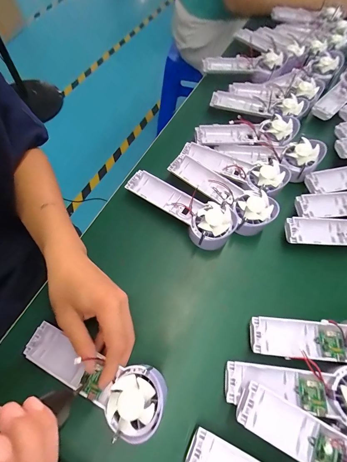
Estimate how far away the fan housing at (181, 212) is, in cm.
37.0
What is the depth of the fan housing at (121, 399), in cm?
27.5
